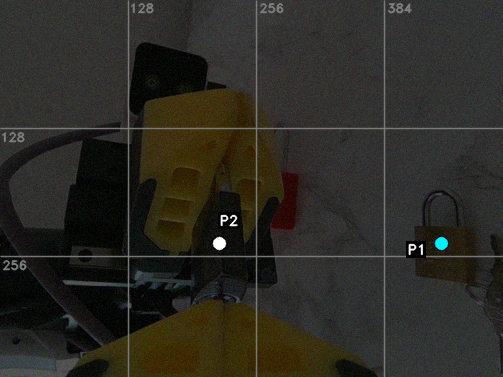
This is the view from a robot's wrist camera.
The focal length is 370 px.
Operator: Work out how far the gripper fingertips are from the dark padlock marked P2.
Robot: approx. 2.0 cm
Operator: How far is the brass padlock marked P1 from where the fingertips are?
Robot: approx. 12.2 cm
